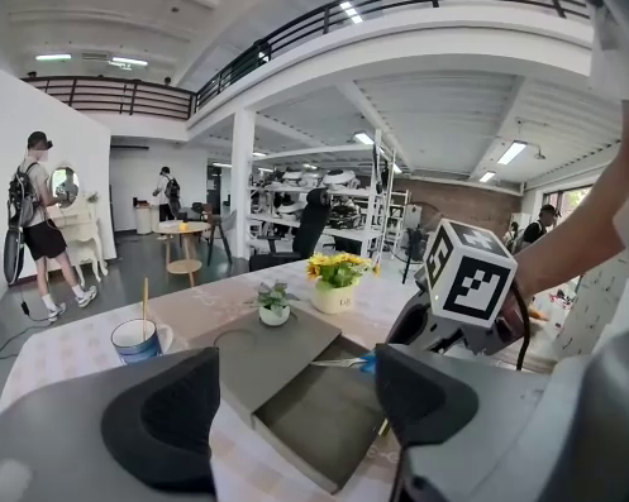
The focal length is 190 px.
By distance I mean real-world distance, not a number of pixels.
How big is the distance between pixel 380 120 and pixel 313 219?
257.3 cm

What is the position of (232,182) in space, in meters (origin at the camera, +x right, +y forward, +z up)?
(-1.281, 2.747, 1.085)

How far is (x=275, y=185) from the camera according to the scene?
233.3 cm

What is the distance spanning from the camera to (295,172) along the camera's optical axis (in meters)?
2.314

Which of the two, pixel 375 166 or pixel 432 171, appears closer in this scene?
pixel 375 166

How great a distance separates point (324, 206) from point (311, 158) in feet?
3.818

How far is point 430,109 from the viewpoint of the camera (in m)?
2.297

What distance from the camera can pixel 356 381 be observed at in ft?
0.992

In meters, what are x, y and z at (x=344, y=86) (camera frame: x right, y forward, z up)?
(0.398, 1.893, 1.990)

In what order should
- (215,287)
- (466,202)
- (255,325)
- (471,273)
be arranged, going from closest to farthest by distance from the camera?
(471,273), (255,325), (215,287), (466,202)

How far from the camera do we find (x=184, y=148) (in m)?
4.407

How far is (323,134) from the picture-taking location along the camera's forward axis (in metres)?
4.121

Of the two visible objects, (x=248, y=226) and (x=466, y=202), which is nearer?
(x=248, y=226)

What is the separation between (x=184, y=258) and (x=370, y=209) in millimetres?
2915

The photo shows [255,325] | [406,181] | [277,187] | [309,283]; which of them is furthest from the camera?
[406,181]

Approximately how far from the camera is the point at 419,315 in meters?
0.238

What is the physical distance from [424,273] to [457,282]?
2.60 inches

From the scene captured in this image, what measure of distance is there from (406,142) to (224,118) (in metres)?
3.823

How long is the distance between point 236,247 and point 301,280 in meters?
2.590

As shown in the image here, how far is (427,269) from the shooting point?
201 mm

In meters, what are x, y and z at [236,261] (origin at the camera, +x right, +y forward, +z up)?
(-1.268, 2.931, -0.164)

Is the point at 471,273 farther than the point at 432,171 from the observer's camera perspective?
No

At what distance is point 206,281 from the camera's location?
6.984ft
